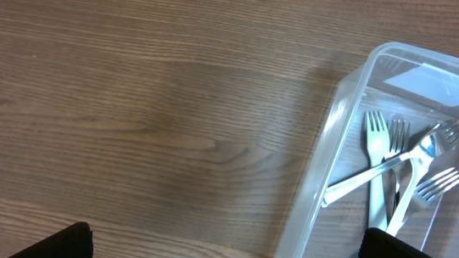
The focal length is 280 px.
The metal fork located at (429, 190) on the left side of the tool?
no
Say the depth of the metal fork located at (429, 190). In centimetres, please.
~32.4 centimeters
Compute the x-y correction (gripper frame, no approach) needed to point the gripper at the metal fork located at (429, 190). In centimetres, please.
right: 23.8 centimeters, down: 12.5 centimeters
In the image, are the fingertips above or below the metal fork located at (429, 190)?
below
